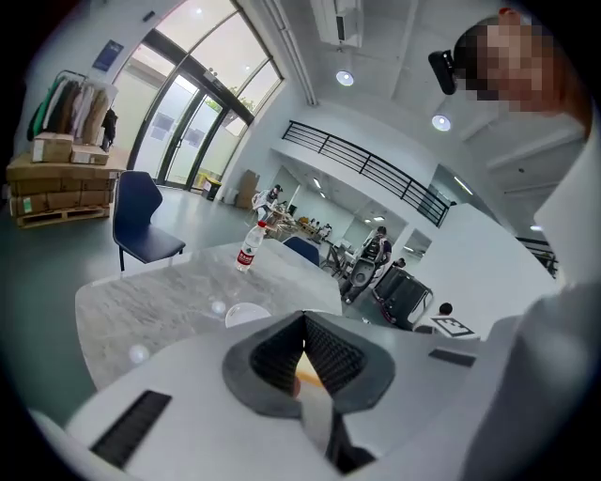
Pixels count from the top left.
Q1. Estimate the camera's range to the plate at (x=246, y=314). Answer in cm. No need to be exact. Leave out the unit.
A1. 38

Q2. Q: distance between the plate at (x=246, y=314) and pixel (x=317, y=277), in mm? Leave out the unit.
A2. 607

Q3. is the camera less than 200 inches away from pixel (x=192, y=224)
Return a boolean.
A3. true

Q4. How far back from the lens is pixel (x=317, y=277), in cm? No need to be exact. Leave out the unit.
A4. 92

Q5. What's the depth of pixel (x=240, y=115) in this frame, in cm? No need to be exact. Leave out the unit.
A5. 293

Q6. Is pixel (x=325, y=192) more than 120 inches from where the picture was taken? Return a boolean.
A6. true

